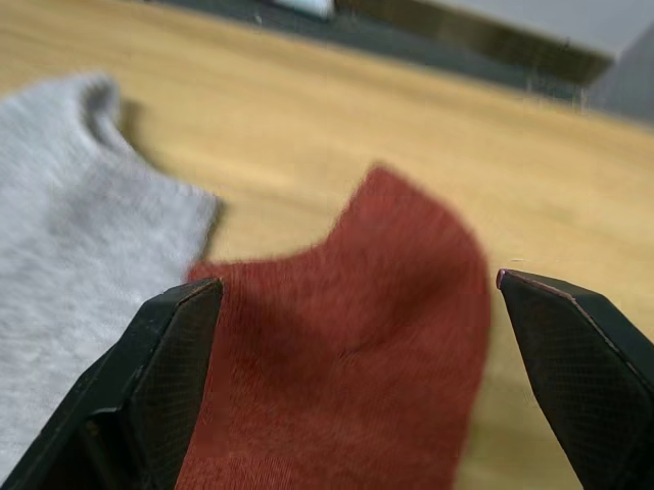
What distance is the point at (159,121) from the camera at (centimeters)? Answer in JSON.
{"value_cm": 14.4}
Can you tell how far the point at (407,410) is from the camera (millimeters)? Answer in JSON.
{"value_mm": 110}
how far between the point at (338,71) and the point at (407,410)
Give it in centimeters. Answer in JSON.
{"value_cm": 12.9}
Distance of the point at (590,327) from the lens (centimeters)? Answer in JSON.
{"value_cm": 6.9}
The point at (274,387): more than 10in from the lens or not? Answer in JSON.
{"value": false}
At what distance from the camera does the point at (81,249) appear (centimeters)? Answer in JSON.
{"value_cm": 12.2}
